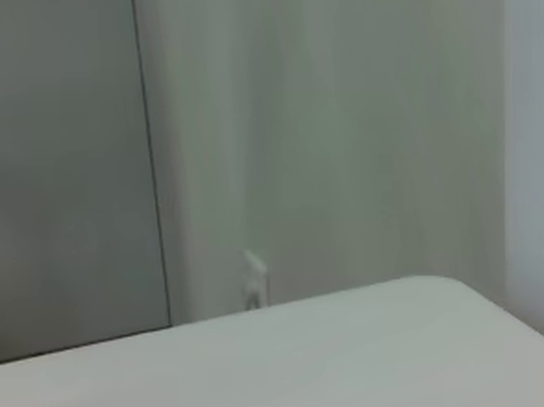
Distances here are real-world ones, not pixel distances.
Euclidean distance the spot at pixel (147, 54) to the spot at pixel (350, 298) = 3.1 ft.
depth separation the spot at pixel (293, 315) to the spot at pixel (23, 346) = 3.5 ft.
the spot at pixel (300, 394) to the spot at pixel (23, 346) dist = 4.1 ft.
deeper of the spot at pixel (350, 298) and the spot at pixel (191, 291) = The spot at pixel (191, 291).
the spot at pixel (32, 287) camera range = 5.8 ft.
the spot at pixel (147, 54) z distance from camera = 5.3 ft.
the spot at pixel (300, 394) depth from viewpoint = 2.1 ft.
